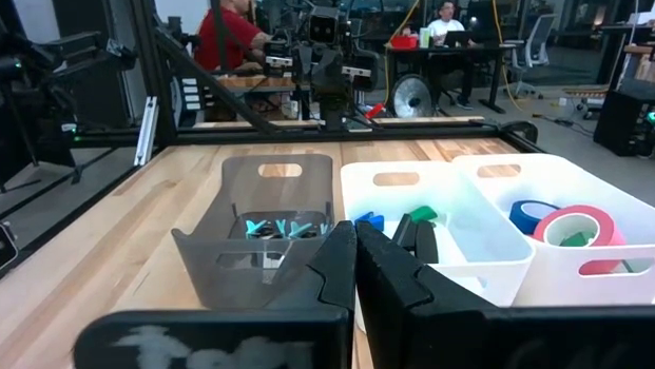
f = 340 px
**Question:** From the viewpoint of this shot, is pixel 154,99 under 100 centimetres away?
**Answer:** yep

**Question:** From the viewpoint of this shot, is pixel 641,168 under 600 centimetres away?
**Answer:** yep

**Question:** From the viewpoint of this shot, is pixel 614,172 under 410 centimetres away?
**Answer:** yep

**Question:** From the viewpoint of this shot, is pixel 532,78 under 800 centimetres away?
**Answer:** yep

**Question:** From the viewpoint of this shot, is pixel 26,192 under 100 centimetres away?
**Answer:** nope

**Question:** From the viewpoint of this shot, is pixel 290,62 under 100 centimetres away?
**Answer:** yep

